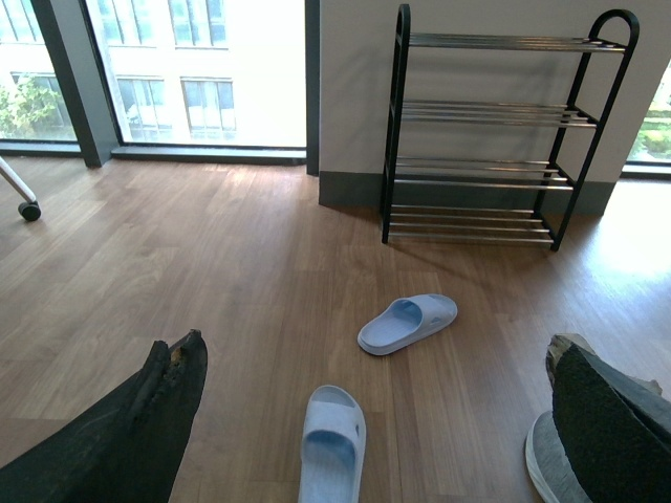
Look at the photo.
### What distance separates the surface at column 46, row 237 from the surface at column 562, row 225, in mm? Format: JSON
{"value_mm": 1398}

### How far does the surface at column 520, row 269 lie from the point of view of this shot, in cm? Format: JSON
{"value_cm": 106.0}

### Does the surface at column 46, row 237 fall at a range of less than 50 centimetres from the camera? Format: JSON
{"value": false}

